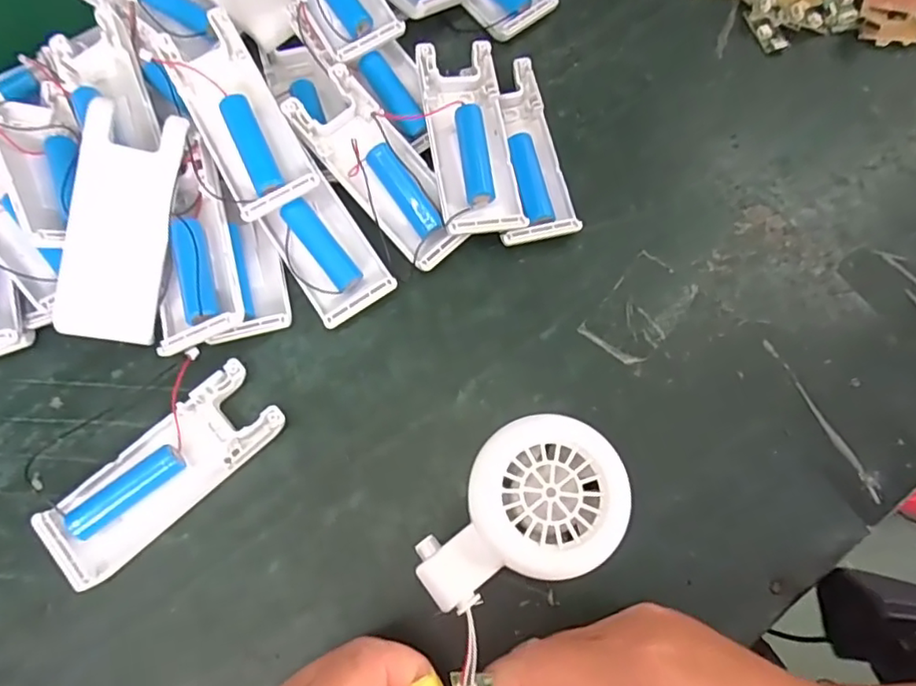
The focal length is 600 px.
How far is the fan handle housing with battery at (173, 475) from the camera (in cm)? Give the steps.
Edges: (63, 573), (276, 405)
Real span ≈ 11.8 cm
Span in pixels = √((276 − 63)² + (573 − 405)²) = 271 px
Distance from the camera = focal length × real span ÷ span in pixels = 600 × 11.8 ÷ 271 = 26.1 cm
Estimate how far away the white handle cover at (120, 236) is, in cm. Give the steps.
Edges: (110, 99), (71, 335)
Real span ≈ 10.5 cm
Span in pixels = √((110 − 71)² + (335 − 99)²) = 239 px
Distance from the camera = focal length × real span ÷ span in pixels = 600 × 10.5 ÷ 239 = 26.4 cm
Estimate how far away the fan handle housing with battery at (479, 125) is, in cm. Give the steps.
Edges: (431, 42), (473, 234)
Real span ≈ 10.0 cm
Span in pixels = √((473 − 431)² + (234 − 42)²) = 197 px
Distance from the camera = focal length × real span ÷ span in pixels = 600 × 10.0 ÷ 197 = 30.5 cm
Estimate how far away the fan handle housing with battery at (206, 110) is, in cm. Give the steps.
Edges: (142, 10), (261, 217)
Real span ≈ 11.5 cm
Span in pixels = √((261 − 142)² + (217 − 10)²) = 239 px
Distance from the camera = focal length × real span ÷ span in pixels = 600 × 11.5 ÷ 239 = 28.9 cm
